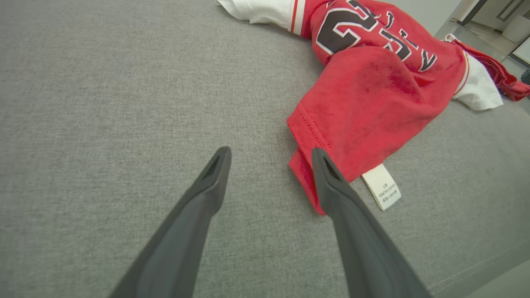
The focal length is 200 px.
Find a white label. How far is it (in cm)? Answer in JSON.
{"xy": [383, 186], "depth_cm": 16.1}
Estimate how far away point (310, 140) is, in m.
0.140
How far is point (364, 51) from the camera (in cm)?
15.8
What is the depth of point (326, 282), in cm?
11.6
